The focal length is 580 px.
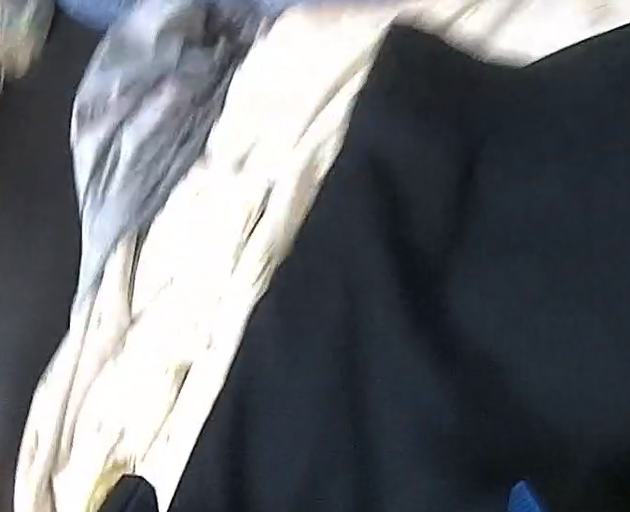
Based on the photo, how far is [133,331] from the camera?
0.376 m

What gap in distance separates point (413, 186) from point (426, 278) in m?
0.041

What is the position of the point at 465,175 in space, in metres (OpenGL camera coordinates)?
(0.061, 0.034, -0.228)

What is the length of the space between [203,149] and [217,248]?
0.122m

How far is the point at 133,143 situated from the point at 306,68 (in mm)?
149

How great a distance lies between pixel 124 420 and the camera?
33.7cm

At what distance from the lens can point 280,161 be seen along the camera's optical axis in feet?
1.164

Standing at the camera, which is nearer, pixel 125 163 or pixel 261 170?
pixel 261 170

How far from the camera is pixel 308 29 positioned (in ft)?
1.410

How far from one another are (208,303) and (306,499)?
158mm

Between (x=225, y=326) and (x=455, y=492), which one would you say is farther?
(x=225, y=326)

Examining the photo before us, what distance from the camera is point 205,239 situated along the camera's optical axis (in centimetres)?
36.3

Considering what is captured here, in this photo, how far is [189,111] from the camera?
0.462 metres

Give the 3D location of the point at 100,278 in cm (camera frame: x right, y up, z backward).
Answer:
(-16.1, -1.4, -41.0)

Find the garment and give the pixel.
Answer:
[618,277]

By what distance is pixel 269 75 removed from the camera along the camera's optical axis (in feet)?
1.404

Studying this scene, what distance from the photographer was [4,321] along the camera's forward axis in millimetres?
423

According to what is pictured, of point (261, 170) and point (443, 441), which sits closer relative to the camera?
point (443, 441)
